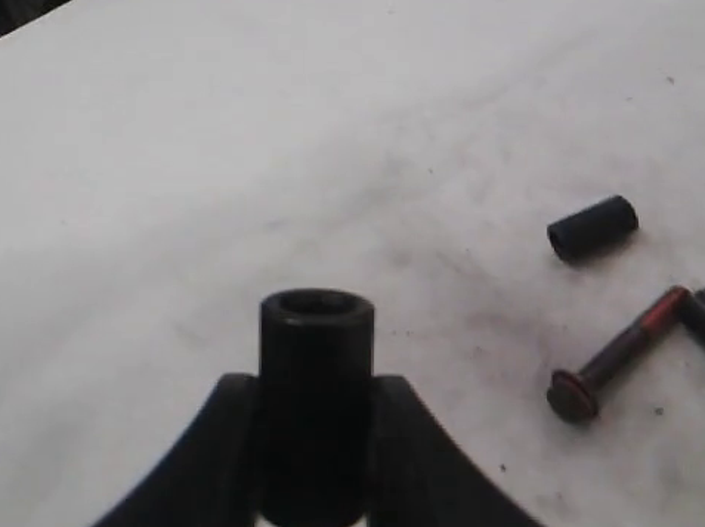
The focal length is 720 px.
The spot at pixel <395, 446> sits 10cm from the camera.
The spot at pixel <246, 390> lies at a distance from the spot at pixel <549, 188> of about 28cm.
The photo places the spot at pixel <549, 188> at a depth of 36cm.
